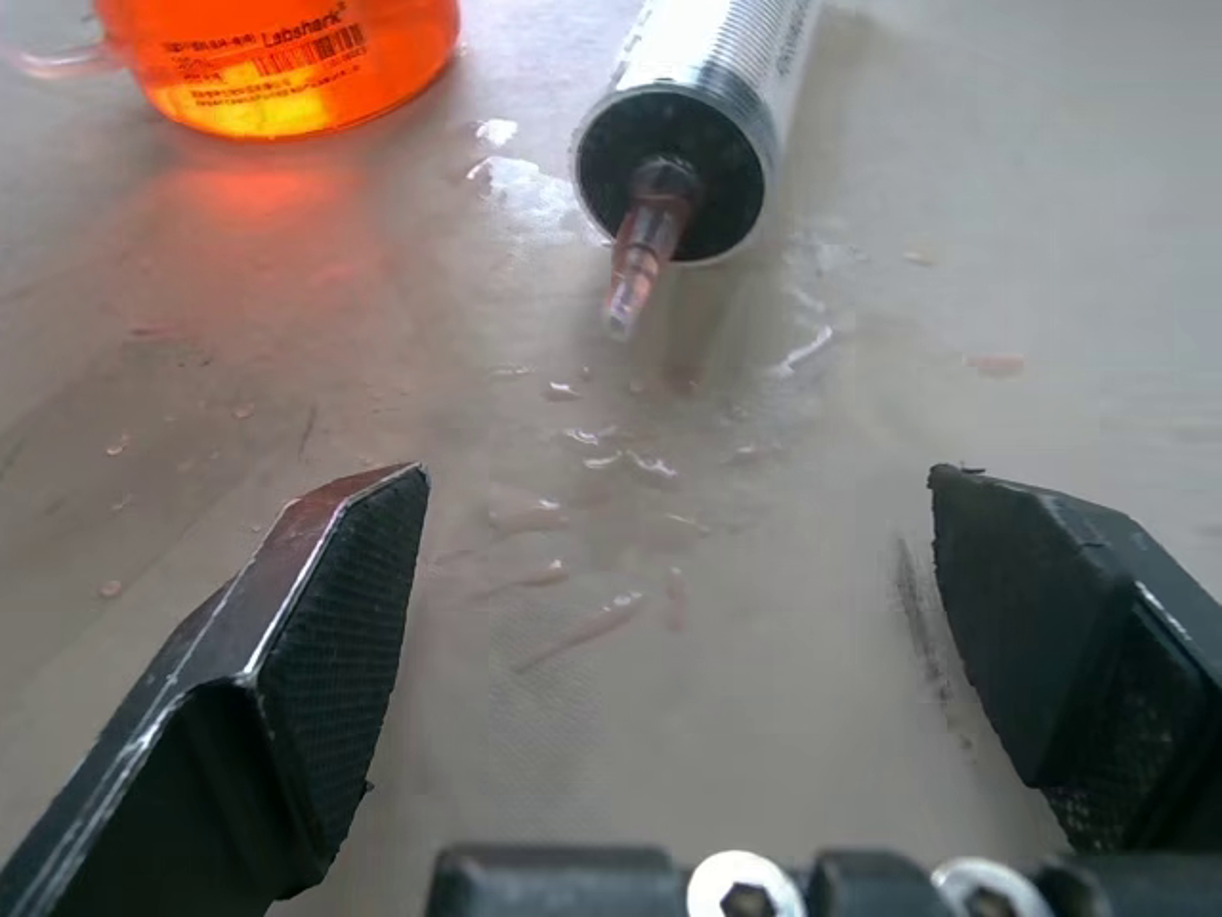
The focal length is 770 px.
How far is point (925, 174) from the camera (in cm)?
15.6
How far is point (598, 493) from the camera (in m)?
0.118
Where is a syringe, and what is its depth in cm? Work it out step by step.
Position in the image: (680, 144)
Endpoints: (576, 132), (774, 183)
Span in pixels = √((774 - 576)² + (183 - 132)²) = 204 px
Physical span ≈ 3.3 cm
Depth = focal length · physical span / span in pixels = 770 · 3.3 / 204 = 12.5 cm
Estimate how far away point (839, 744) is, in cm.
9.4
